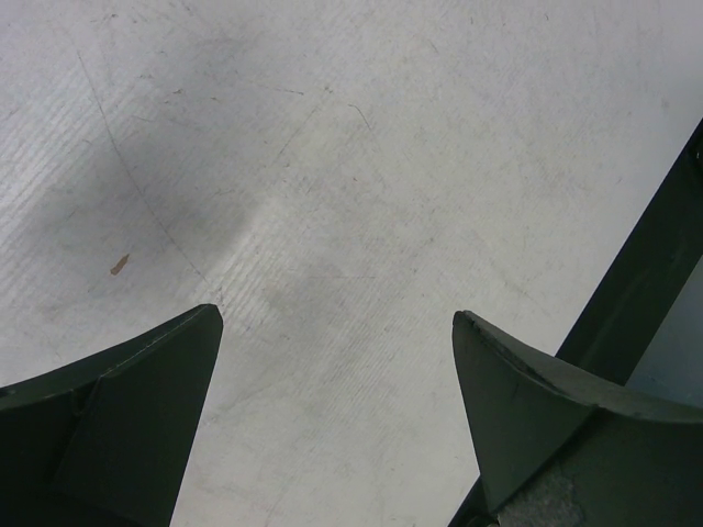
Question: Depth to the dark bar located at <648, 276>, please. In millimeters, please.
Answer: Around 449 mm.

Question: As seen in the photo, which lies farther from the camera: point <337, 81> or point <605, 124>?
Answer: The farther one is point <605, 124>.

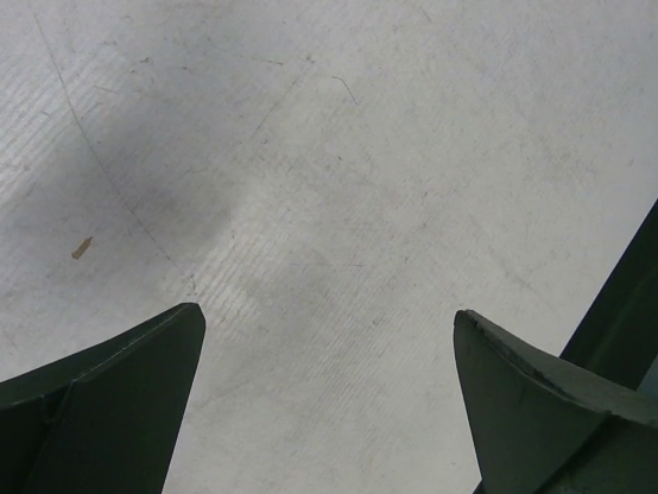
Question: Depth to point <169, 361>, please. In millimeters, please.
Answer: Around 124 mm.

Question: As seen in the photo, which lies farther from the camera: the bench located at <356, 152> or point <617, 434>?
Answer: The farther one is the bench located at <356, 152>.

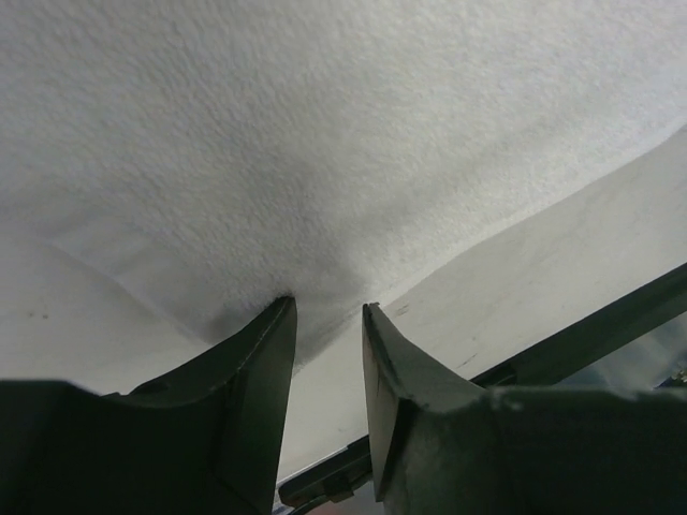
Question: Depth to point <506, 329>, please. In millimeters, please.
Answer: Around 264 mm.

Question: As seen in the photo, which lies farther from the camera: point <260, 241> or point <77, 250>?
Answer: The farther one is point <260, 241>.

